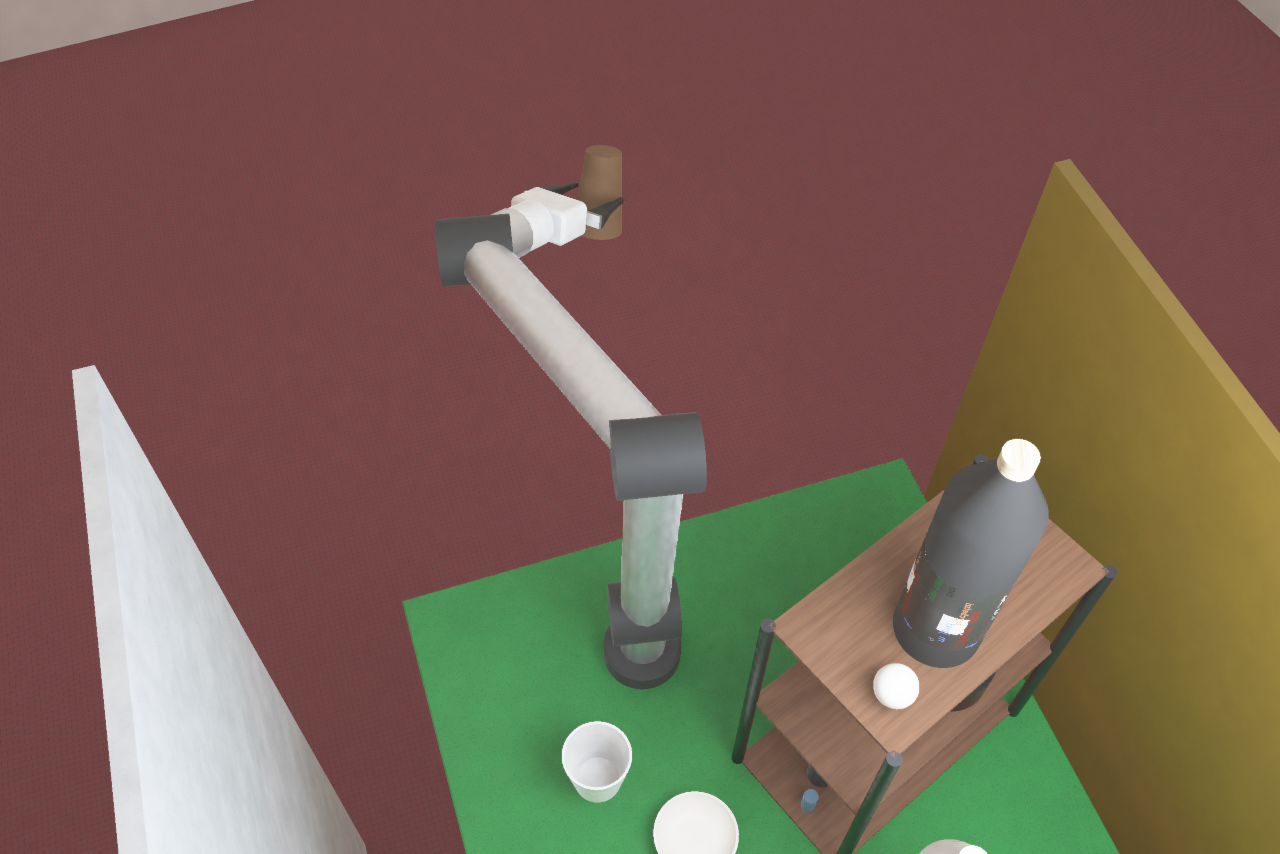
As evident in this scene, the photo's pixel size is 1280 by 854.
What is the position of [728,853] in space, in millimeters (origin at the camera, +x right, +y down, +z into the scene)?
(104, 503, 1457)

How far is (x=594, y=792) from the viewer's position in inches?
56.87

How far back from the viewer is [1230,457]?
1.214m

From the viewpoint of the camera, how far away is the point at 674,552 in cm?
133.6

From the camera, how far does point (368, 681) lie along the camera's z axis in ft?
8.440

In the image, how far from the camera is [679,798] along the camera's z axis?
1.486 m

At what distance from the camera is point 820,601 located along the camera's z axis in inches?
49.07

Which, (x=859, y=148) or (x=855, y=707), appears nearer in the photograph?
(x=855, y=707)

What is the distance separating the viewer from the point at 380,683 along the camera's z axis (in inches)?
101.20

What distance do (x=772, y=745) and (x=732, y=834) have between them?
5.01 inches

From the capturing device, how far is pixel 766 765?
5.016ft

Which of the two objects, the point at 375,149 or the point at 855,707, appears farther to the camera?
the point at 375,149

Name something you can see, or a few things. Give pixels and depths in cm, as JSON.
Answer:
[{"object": "ball", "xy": [896, 686], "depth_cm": 115.2}, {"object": "cup", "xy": [597, 760], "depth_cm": 153.0}]

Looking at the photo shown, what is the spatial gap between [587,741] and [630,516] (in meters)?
0.393

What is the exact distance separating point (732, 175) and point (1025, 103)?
0.933 meters

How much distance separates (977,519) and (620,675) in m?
0.678

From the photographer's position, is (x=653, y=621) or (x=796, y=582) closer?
(x=653, y=621)

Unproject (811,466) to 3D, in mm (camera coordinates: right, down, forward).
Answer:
(402, 93, 2897)
